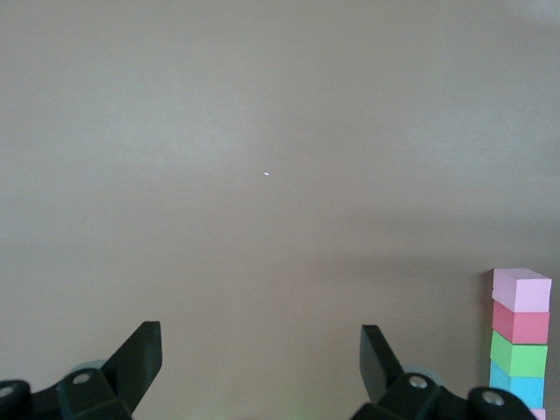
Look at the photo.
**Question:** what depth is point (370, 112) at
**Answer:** Around 603 millimeters.

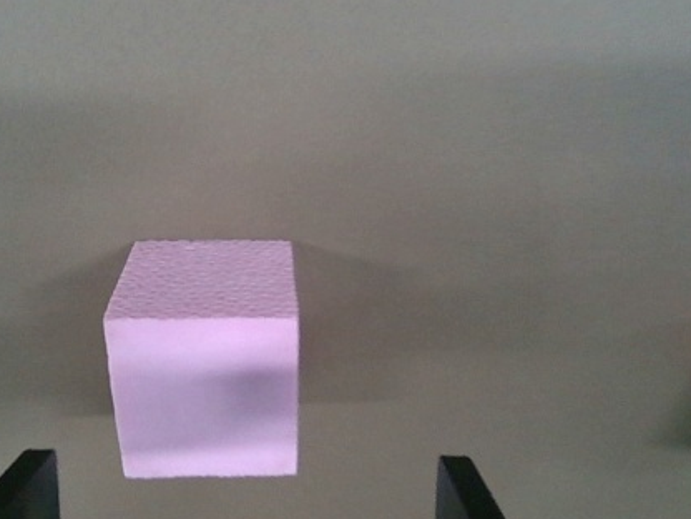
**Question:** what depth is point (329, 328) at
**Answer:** Around 260 millimeters.

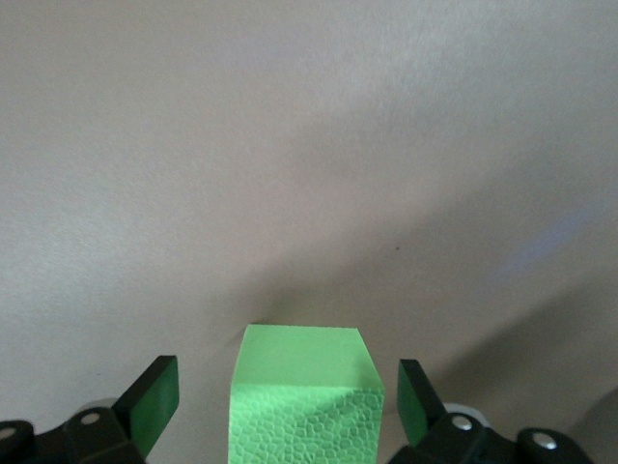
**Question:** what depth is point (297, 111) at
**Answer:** Around 185 millimeters.

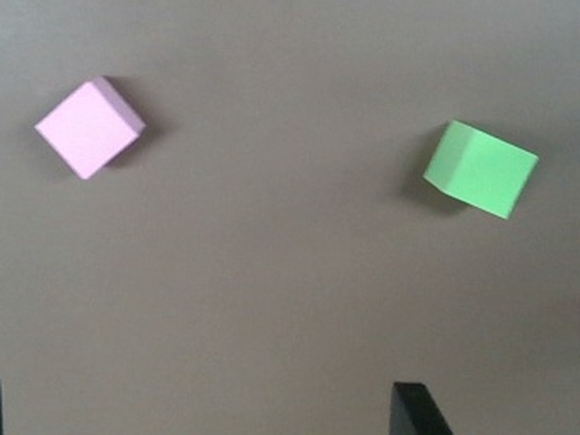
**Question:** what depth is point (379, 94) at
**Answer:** Around 608 millimeters.

